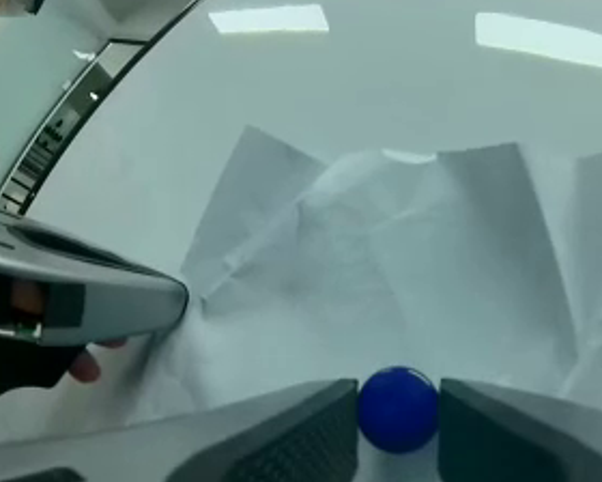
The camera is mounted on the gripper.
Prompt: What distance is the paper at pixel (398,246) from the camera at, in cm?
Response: 14.7

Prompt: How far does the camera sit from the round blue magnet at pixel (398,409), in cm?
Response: 10.7

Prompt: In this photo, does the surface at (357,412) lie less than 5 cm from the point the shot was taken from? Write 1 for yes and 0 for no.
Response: 0

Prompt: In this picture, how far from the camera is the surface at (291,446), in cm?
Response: 7.7

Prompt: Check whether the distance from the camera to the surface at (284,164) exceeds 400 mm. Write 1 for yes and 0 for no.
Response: 0

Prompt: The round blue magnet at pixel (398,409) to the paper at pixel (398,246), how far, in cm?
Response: 7.3

